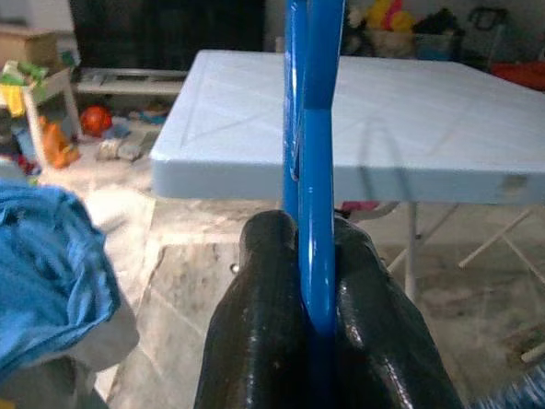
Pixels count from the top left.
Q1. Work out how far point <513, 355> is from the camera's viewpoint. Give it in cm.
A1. 109 centimetres

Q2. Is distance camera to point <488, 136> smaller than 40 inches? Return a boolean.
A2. True

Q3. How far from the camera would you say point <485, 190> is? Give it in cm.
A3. 42 centimetres

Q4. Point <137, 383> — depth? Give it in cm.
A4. 95 centimetres

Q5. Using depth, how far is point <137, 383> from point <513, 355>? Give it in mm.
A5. 1067 millimetres

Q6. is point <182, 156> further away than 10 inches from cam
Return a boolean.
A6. True

